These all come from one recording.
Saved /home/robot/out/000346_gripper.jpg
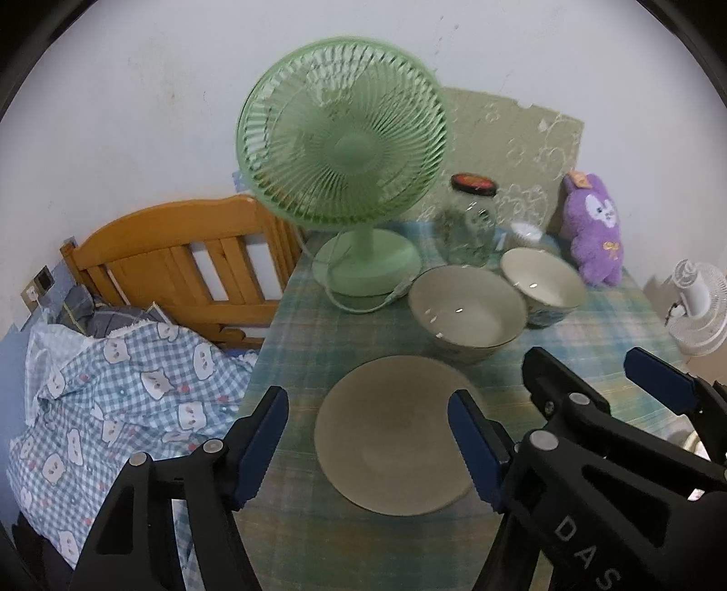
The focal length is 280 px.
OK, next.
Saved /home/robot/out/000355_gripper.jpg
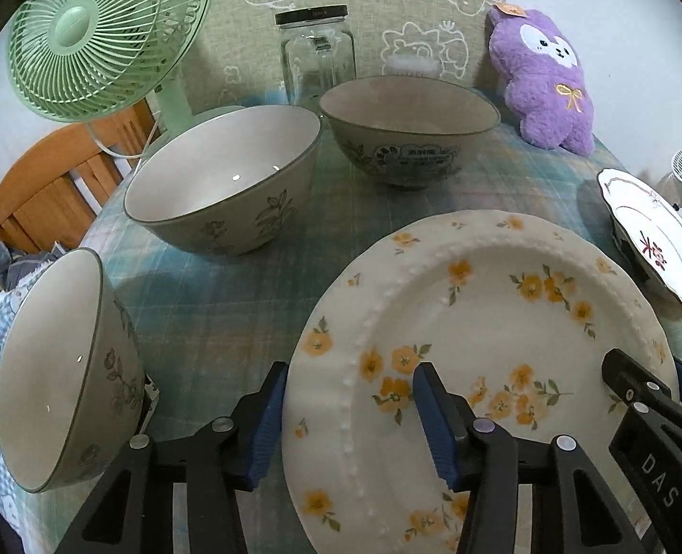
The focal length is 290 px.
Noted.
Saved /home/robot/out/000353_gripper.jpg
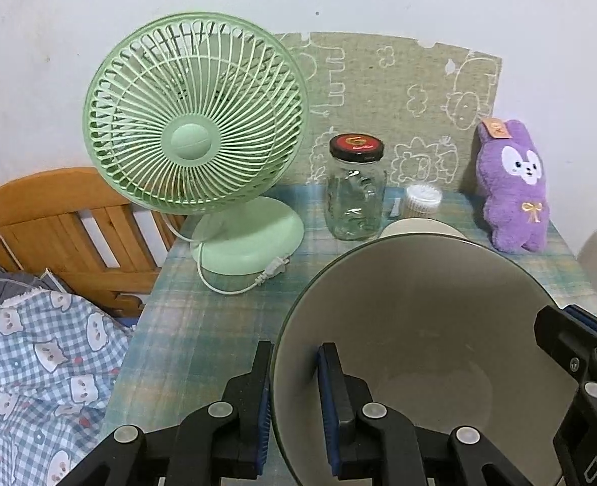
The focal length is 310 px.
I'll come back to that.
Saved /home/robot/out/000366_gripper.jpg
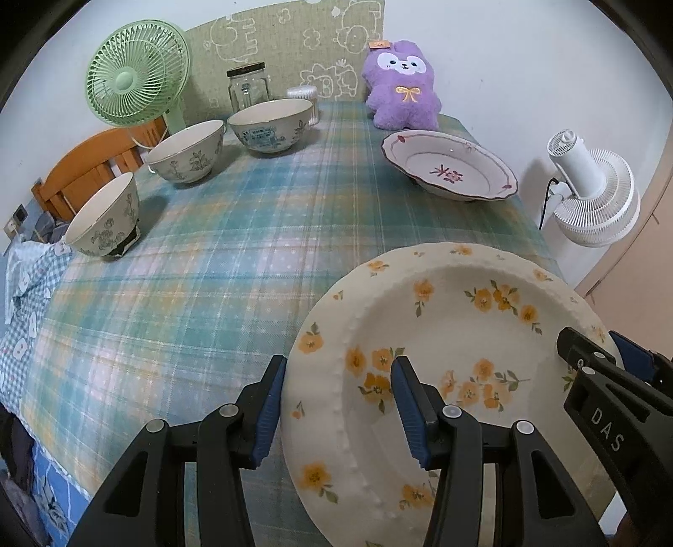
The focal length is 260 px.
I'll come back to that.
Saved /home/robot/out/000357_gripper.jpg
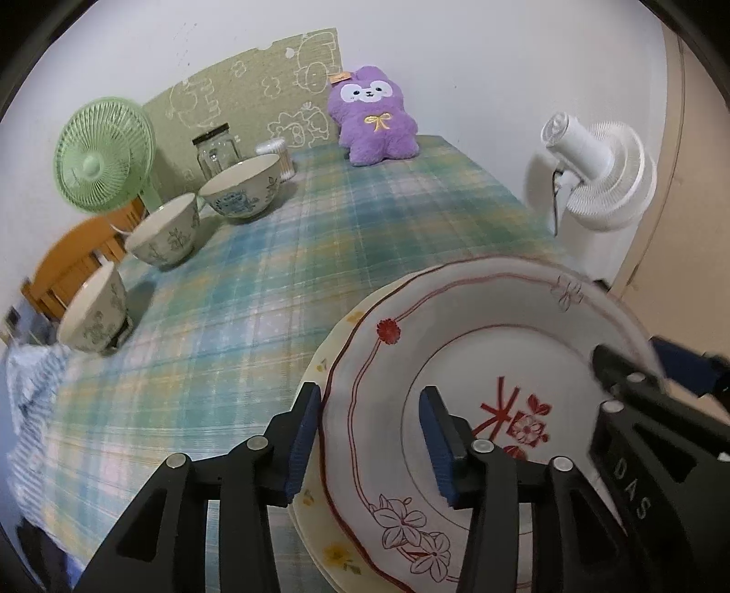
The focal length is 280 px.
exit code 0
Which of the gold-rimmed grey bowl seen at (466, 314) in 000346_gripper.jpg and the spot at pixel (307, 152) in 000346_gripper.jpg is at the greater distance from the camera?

the gold-rimmed grey bowl seen at (466, 314) in 000346_gripper.jpg

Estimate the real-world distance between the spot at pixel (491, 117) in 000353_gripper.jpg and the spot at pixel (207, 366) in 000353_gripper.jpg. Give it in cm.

57.2 cm

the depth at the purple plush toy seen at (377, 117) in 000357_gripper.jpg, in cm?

36.8 cm

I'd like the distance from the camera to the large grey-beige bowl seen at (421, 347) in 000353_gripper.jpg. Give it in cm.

13.8 cm

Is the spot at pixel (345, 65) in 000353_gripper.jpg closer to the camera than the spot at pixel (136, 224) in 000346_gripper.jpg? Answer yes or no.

yes

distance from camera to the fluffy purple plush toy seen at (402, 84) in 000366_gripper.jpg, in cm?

32.3 cm

